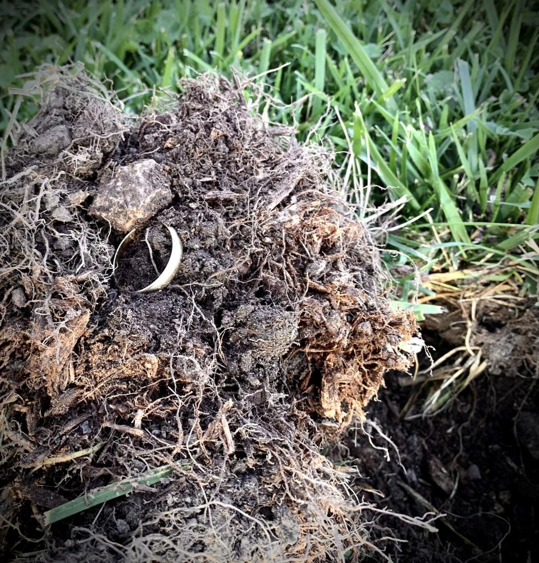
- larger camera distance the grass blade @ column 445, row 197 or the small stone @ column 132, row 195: The grass blade
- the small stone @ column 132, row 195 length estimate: 2.5 centimetres
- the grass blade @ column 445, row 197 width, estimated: 0.5 centimetres
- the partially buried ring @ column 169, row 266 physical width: 2.1 centimetres
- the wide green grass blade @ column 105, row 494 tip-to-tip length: 3.8 centimetres
